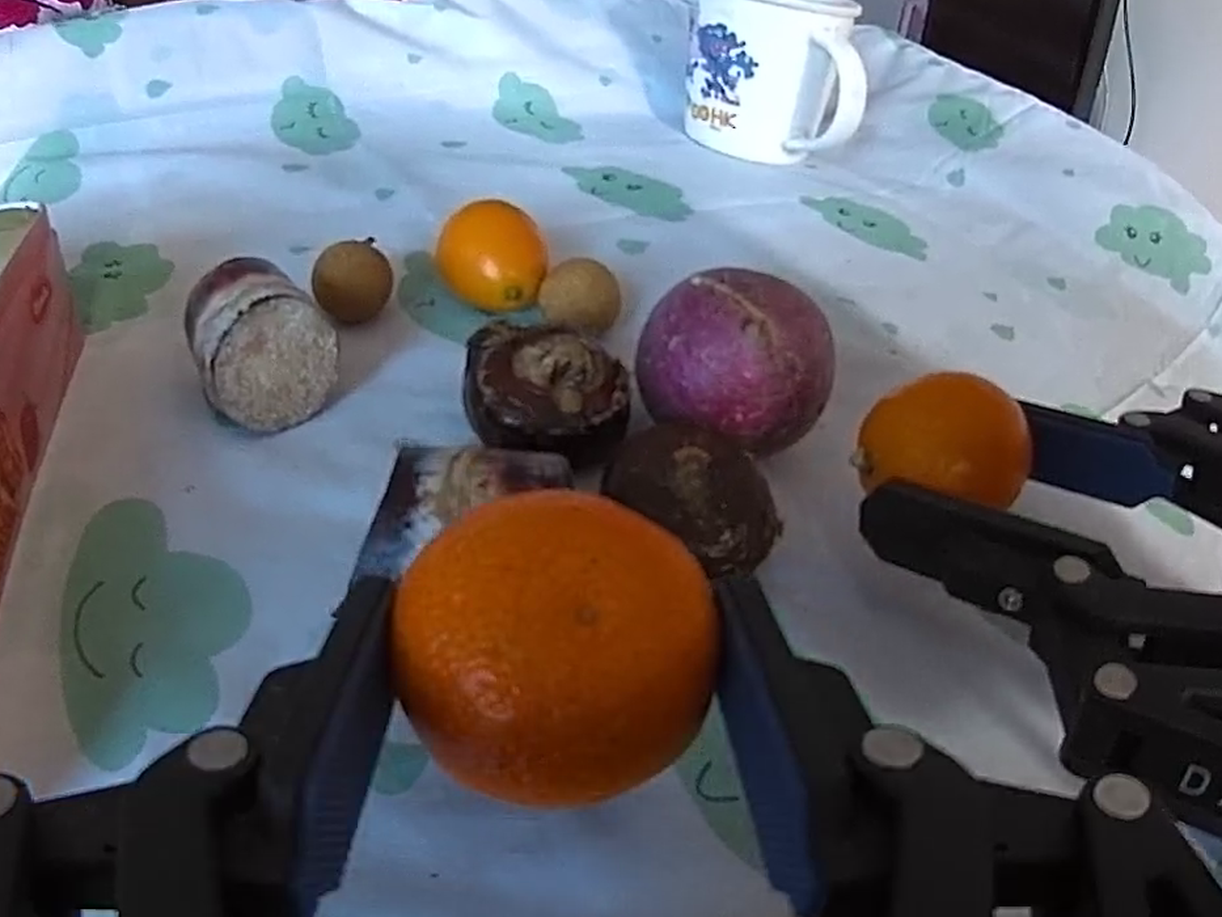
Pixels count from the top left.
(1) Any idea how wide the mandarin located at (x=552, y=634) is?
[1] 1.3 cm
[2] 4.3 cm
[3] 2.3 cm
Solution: [2]
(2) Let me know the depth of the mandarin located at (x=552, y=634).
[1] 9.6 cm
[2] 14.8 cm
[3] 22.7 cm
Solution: [1]
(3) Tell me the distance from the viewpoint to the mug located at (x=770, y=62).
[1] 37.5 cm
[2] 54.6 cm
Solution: [1]
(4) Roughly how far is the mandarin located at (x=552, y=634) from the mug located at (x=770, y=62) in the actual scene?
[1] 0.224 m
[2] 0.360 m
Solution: [2]
